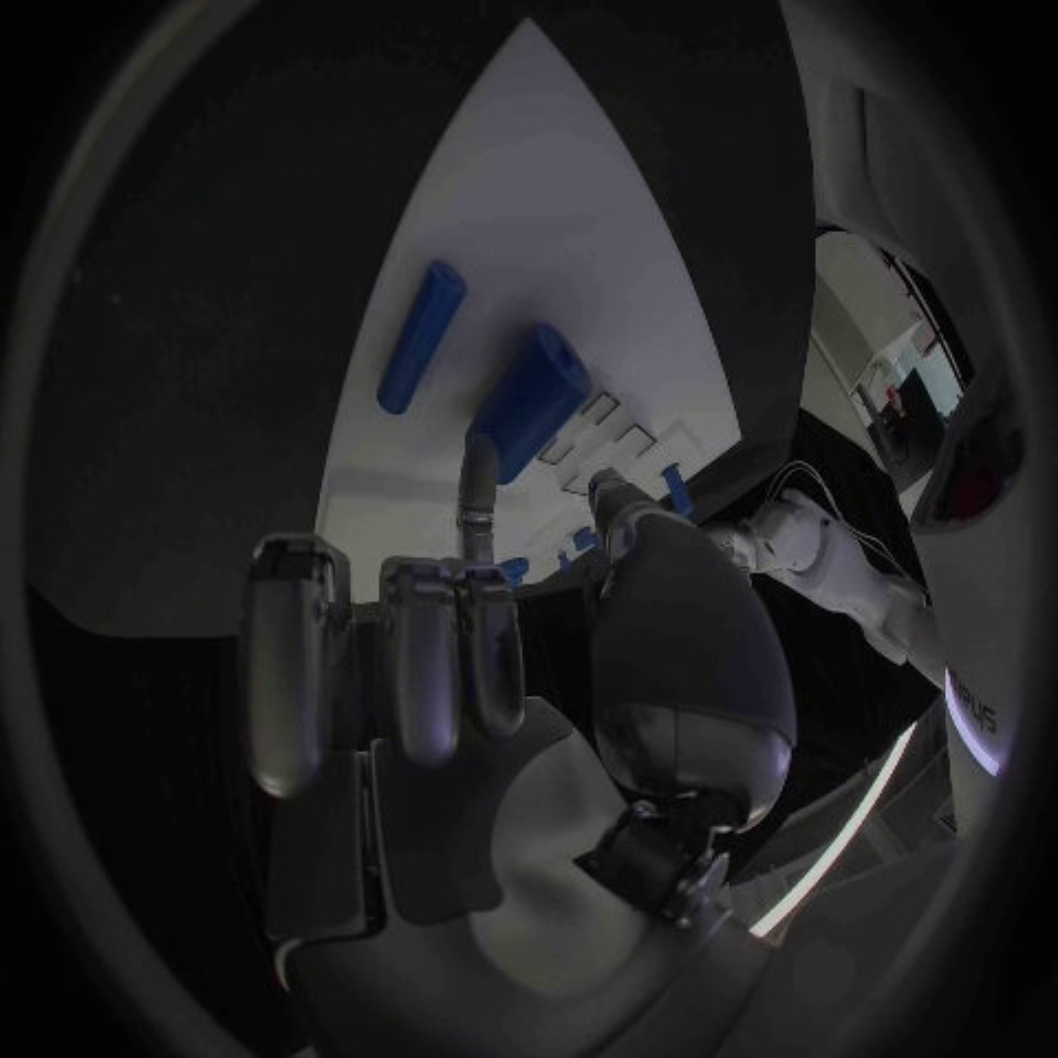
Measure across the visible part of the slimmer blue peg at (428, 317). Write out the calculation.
True size ≈ 5.0 cm
Edge pixels: (384, 406), (453, 268)
Size in pixels = √((453 − 384)² + (406 − 268)²) = 154 px
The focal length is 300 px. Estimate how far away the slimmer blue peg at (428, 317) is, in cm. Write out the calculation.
Depth = focal length × true size / size in pixels = 300 × 5.0 / 154 = 9.7 cm
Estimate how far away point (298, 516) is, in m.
0.16
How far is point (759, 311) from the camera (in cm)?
13.9
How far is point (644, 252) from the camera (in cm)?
10.0
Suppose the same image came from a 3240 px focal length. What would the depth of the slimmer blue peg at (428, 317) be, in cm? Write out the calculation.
Depth = focal length × true size / size in pixels = 3240 × 5.0 / 154 = 105.2 cm
